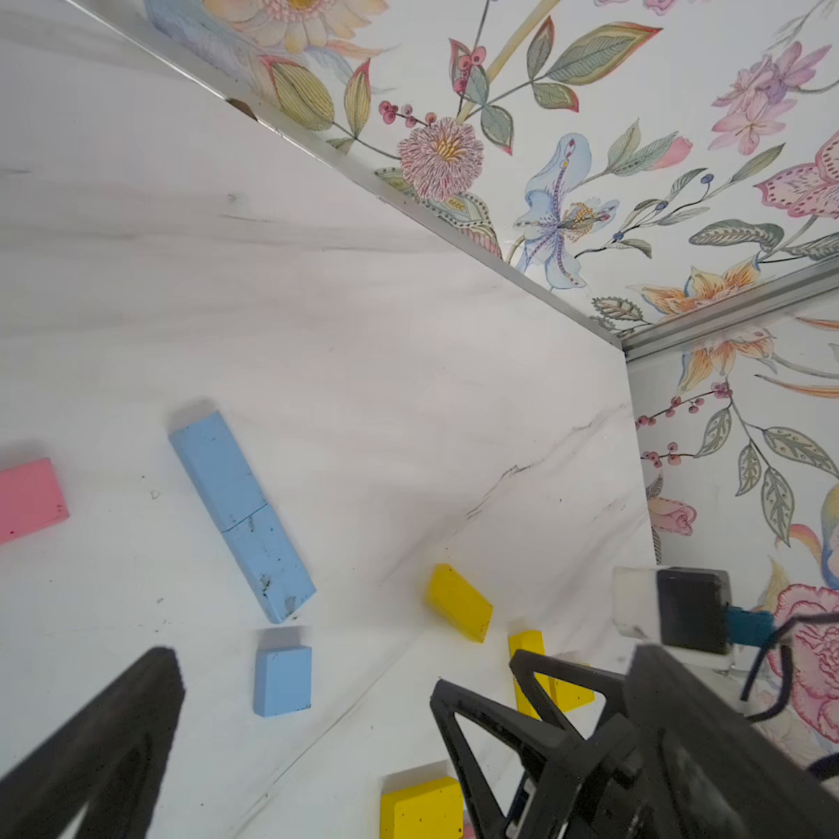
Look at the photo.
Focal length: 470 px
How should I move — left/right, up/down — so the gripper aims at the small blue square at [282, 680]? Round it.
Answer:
7 centimetres to the left and 16 centimetres down
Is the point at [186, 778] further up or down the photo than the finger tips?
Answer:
down
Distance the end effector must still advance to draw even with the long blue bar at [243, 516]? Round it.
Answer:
15 centimetres
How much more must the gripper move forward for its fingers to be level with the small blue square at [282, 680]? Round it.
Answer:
11 centimetres
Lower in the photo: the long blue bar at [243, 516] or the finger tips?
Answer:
the finger tips
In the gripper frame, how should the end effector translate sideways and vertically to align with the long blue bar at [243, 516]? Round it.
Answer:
9 centimetres to the left and 9 centimetres down
